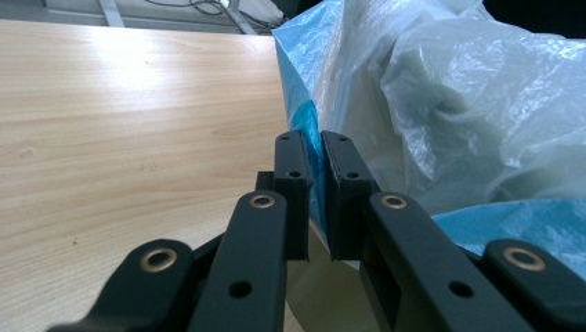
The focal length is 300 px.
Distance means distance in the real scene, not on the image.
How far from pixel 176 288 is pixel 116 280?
0.44 inches

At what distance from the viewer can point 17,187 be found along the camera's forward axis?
0.21m

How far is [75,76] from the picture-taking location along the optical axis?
305mm

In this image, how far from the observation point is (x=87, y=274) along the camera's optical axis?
0.20 metres

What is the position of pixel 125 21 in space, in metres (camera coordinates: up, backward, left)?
(0.719, -1.479, 0.834)

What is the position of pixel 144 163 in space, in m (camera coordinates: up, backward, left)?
(0.002, -0.268, 0.133)

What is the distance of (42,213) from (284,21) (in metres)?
2.27

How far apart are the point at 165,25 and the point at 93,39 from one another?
56.72 inches

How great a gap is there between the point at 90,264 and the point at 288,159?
0.609ft

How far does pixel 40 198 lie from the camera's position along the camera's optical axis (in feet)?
0.71

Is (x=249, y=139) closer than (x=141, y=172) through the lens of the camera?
No

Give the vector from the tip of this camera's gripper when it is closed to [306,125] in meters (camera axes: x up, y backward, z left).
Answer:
(0.011, -0.009, 0.000)

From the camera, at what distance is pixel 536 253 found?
0.06 m

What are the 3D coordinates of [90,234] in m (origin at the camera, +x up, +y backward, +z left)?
(-0.049, -0.212, 0.144)

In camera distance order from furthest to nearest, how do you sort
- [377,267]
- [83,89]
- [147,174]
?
[83,89] > [147,174] > [377,267]

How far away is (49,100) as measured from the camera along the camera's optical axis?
10.82 inches

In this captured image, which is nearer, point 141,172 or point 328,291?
point 328,291

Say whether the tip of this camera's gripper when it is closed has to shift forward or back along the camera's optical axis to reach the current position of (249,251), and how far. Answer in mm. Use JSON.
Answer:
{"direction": "back", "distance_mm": 48}

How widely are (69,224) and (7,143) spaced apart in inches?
3.60

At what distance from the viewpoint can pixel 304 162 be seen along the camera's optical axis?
0.301 ft

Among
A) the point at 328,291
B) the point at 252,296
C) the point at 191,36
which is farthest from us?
the point at 191,36

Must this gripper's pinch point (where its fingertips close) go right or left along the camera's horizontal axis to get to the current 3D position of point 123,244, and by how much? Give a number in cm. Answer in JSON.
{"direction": "left", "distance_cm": 12.8}

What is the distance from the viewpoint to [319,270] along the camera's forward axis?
7.35 inches

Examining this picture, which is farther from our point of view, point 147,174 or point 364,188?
point 147,174

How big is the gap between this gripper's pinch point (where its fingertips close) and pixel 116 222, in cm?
18.7

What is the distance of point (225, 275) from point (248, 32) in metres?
2.00

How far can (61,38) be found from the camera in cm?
33.6
